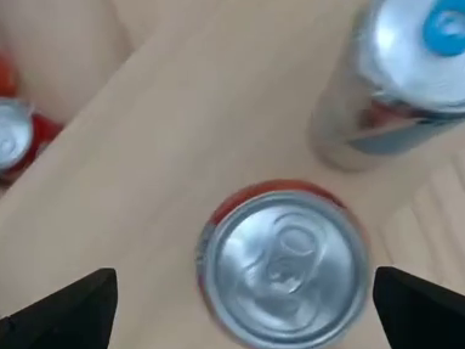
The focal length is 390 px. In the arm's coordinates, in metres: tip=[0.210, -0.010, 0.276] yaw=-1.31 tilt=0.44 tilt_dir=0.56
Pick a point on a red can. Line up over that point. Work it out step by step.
Red can: at (283, 271)
Going straight down, the gripper lands at: (253, 273)
Error right in the picture ~ 0.011 m
Error up in the picture ~ 0.001 m
Picture right, in the arm's axes = (cos(yaw), sin(yaw)) = (cos(-1.31), sin(-1.31)) = (0.258, -0.966)
Picture up, in the arm's axes = (-sin(yaw), cos(yaw)) = (0.966, 0.258)
Move = error right * picture right + error up * picture up = 0.011 * (0.258, -0.966) + 0.001 * (0.966, 0.258) = (0.004, -0.010) m
Goal = tip + move = (0.210, -0.010) + (0.004, -0.010) = (0.214, -0.020) m
Length of the move = sqrt(0.004**2 + (-0.010)**2) = 0.011 m
Lined up already (within 0.02 m)? 0.011 < 0.02, so yes
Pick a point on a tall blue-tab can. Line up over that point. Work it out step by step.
Tall blue-tab can: at (441, 54)
Going straight down, the gripper lands at: (253, 273)
Error right in the picture ~ 0.056 m
Error up in the picture ~ 0.066 m
Picture right, in the arm's axes = (cos(yaw), sin(yaw)) = (cos(-1.31), sin(-1.31)) = (0.258, -0.966)
Picture up, in the arm's axes = (-sin(yaw), cos(yaw)) = (0.966, 0.258)
Move = error right * picture right + error up * picture up = 0.056 * (0.258, -0.966) + 0.066 * (0.966, 0.258) = (0.078, -0.037) m
Goal = tip + move = (0.210, -0.010) + (0.078, -0.037) = (0.288, -0.047) m
Length of the move = sqrt(0.078**2 + (-0.037)**2) = 0.086 m
Lined up already (within 0.02 m)? 0.086 >= 0.02, so no
